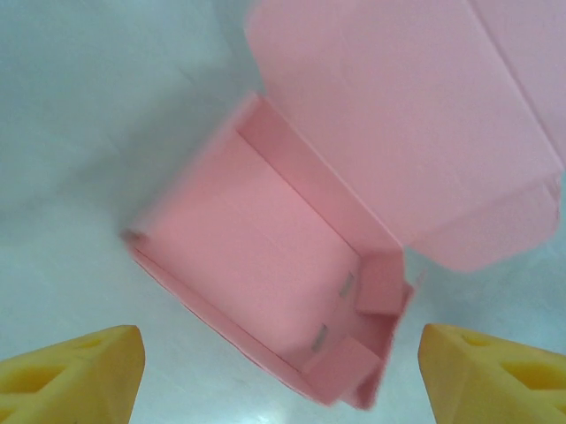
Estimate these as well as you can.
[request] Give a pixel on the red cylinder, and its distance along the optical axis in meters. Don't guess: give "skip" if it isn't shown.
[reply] skip
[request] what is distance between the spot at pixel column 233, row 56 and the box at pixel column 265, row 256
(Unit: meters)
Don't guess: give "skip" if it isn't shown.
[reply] Roughly 0.137 m
